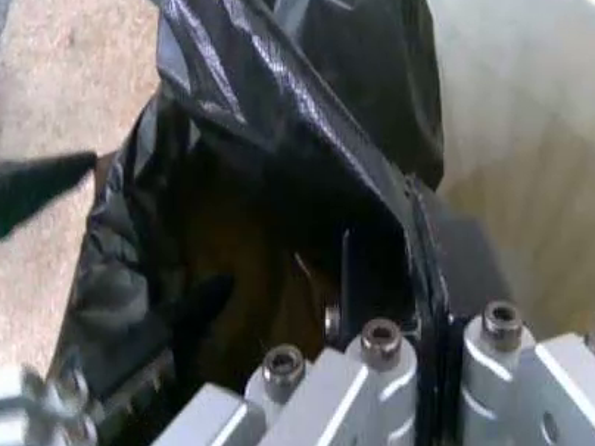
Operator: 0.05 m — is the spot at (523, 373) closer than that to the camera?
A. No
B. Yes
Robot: A
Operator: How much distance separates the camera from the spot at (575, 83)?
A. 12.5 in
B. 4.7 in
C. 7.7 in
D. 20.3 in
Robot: C
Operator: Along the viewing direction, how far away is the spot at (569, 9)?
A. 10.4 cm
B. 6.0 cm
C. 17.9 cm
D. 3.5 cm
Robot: C
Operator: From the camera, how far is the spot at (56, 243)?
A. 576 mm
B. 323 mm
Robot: A
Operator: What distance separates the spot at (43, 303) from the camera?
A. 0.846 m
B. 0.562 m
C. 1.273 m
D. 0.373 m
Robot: B
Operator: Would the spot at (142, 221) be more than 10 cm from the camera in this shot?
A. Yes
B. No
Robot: A
